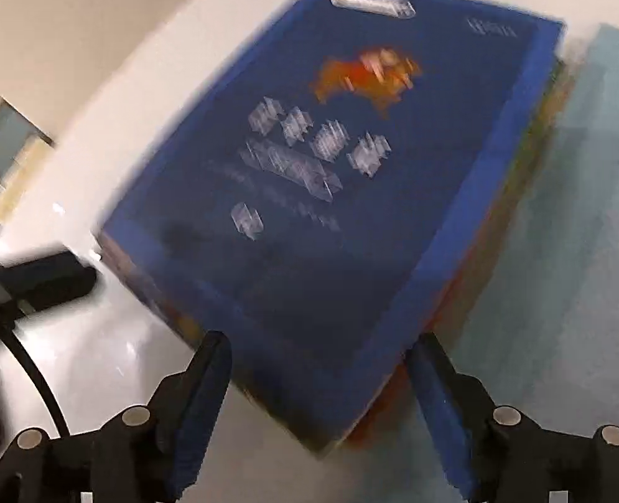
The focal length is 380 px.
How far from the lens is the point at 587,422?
10.8cm

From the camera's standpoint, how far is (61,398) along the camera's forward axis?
0.20 m

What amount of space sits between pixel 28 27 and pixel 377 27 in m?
1.12

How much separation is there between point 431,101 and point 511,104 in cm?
3.5

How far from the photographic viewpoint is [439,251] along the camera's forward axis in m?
0.12

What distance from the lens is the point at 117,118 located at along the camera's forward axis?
29.6cm

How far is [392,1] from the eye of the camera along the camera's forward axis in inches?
7.11

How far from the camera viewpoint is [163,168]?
0.603 feet

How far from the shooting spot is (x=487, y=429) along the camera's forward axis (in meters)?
0.07

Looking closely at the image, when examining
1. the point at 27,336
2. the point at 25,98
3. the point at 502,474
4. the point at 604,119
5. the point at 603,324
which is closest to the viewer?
the point at 502,474

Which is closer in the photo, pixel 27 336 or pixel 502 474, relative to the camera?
pixel 502 474

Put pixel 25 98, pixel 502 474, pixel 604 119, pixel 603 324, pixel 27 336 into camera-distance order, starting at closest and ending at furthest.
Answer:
pixel 502 474 → pixel 603 324 → pixel 604 119 → pixel 27 336 → pixel 25 98

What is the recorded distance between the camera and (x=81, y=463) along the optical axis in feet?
0.21

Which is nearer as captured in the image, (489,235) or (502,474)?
(502,474)

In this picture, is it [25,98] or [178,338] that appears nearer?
[178,338]

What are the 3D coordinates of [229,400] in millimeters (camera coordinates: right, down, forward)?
(-36, 66, 159)

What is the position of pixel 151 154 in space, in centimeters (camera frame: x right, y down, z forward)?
(-8.6, -5.2, 19.1)

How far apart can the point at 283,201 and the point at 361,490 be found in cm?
11.9

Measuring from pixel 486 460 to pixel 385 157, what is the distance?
11.3 centimetres

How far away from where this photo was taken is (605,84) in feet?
0.52

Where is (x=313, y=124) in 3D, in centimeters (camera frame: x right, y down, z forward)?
(0.2, -5.5, 16.2)

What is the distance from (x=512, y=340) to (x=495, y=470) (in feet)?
0.26

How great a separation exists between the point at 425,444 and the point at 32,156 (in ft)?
3.95
